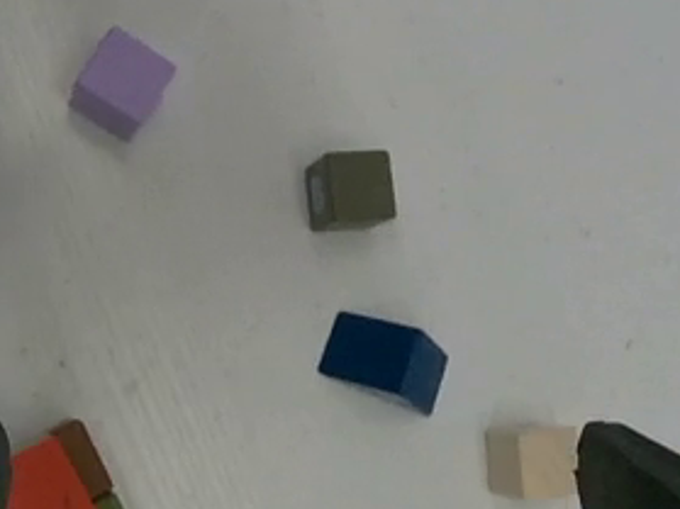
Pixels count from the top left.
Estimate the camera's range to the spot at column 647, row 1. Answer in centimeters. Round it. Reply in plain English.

Seen from the camera, the spot at column 647, row 1 lies at a depth of 51 cm.

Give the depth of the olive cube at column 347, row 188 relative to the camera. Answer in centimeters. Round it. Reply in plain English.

In this image, the depth of the olive cube at column 347, row 188 is roughly 40 cm.

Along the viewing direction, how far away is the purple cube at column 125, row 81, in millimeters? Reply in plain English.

The camera is separated from the purple cube at column 125, row 81 by 378 mm.

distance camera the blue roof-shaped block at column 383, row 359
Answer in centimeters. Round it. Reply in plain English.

Looking through the camera, the blue roof-shaped block at column 383, row 359 is about 41 cm away.

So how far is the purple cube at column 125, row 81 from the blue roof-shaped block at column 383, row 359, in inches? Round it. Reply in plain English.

The straight-line distance between the purple cube at column 125, row 81 and the blue roof-shaped block at column 383, row 359 is 6 in.

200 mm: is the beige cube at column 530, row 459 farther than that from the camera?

yes

